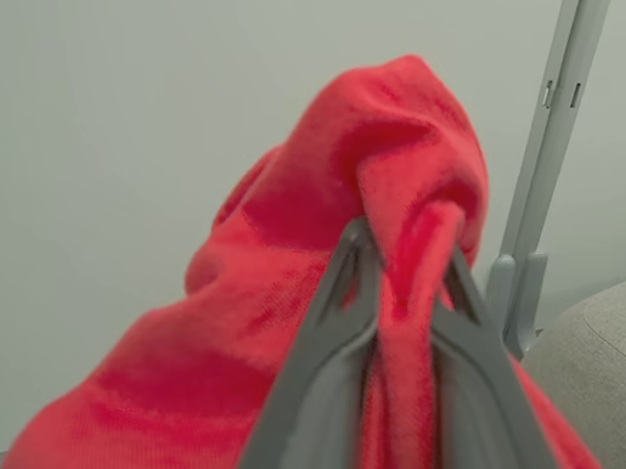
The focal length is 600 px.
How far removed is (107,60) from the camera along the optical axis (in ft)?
1.688

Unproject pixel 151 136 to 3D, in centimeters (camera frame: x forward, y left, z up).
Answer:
(56.1, 14.5, 9.0)

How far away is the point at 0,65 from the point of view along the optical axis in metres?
0.486

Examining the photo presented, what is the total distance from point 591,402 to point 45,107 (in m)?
0.530

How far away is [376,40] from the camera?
23.85 inches

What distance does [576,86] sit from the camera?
742 mm

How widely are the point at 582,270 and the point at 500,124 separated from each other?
1.133 ft

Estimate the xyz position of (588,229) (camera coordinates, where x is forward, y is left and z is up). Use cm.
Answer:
(88.4, -43.0, 0.8)

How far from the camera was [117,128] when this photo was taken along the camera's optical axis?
0.545 m

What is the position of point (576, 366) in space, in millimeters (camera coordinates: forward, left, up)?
(526, -242, -121)

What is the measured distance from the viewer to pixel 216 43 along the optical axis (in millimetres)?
544

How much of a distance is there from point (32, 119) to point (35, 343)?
0.738ft

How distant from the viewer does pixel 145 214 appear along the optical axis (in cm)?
59.4

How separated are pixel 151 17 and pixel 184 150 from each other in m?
0.125

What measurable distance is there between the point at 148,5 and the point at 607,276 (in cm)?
82.2

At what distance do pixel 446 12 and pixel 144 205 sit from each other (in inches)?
14.68

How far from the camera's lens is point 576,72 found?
2.410 ft

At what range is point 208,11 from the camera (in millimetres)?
525
